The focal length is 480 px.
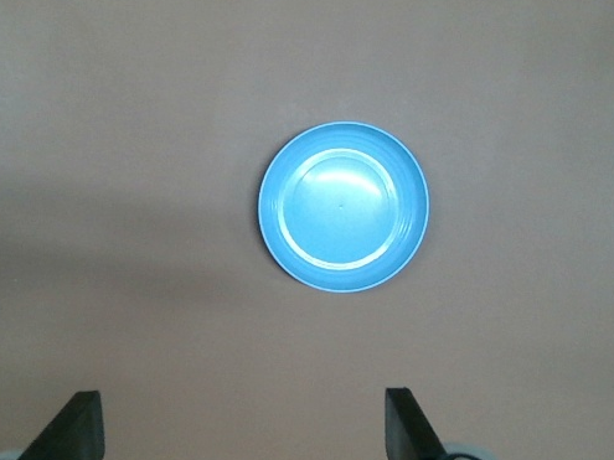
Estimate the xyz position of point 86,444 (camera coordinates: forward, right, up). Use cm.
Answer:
(13.3, -6.3, -6.1)

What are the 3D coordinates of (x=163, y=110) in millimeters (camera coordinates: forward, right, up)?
(543, -167, 138)

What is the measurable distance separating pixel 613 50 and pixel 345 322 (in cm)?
46.1

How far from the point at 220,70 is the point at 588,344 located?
1.871 feet

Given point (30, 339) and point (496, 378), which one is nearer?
point (30, 339)

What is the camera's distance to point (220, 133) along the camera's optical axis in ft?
1.81

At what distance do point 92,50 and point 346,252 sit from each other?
14.78 inches

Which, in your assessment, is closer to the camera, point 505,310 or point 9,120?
point 9,120

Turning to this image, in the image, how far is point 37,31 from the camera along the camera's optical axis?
0.52m

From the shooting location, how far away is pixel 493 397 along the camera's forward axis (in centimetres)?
62.6

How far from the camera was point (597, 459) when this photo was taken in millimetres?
651

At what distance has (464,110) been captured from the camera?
58.2cm

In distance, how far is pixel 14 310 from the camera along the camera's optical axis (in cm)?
54.9

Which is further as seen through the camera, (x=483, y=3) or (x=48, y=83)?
(x=483, y=3)

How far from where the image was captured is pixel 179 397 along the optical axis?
0.58m

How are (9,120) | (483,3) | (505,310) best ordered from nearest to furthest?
(9,120)
(483,3)
(505,310)

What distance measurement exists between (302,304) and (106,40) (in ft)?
1.26

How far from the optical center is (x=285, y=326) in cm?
58.7

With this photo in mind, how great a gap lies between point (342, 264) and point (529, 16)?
36.8 cm

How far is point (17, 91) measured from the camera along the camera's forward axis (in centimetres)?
52.2

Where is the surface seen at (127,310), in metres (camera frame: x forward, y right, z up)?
(0.564, -0.216, -0.097)

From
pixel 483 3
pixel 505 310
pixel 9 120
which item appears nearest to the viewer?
pixel 9 120

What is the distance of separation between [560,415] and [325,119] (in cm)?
48.3
